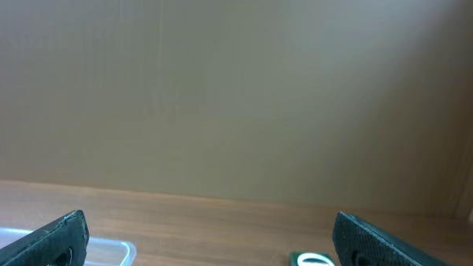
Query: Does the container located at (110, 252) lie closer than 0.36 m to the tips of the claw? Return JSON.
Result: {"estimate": true}
